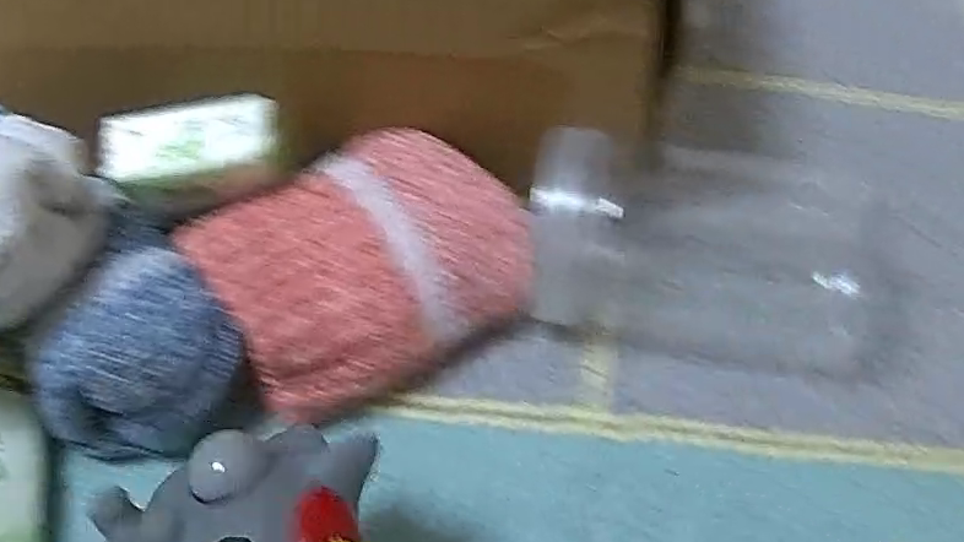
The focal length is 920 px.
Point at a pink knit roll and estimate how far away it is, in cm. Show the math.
Position in the image: (388, 256)
Opposite edges: (317, 163), (422, 371)
Size in the image = √((422 - 317)² + (371 - 163)²) = 233 px
Physical size ≈ 6.4 cm
Distance = focal length × physical size / size in the image = 920 × 6.4 / 233 = 25.3 cm
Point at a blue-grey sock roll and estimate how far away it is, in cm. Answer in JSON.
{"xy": [136, 361], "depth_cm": 20.6}
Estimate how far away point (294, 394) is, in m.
0.227
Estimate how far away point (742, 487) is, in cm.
23.2
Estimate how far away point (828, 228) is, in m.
0.285
